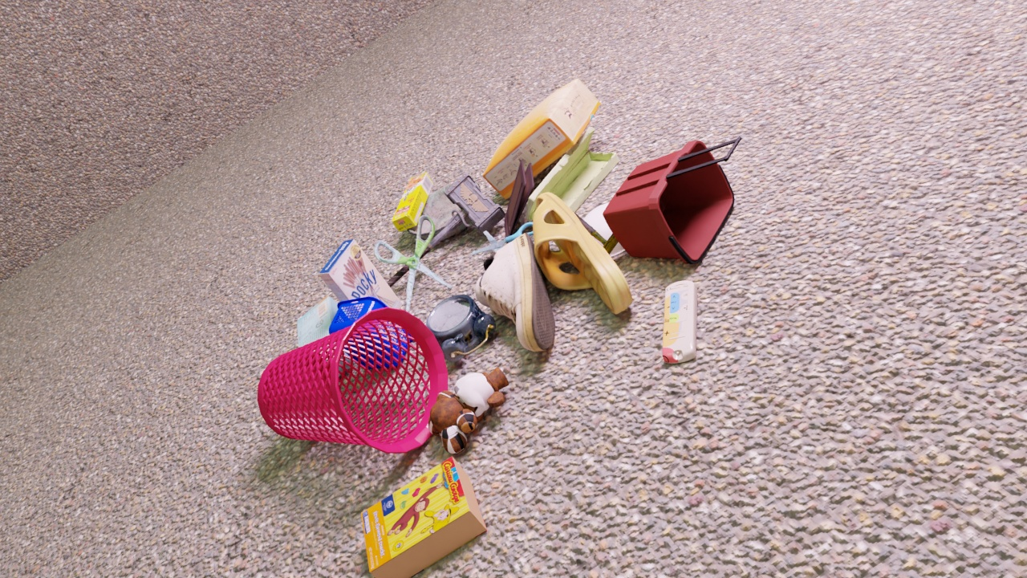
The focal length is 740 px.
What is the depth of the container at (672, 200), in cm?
96.8
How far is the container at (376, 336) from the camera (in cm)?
111.4
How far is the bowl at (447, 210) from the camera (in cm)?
137.5
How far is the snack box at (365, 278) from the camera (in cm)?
119.1
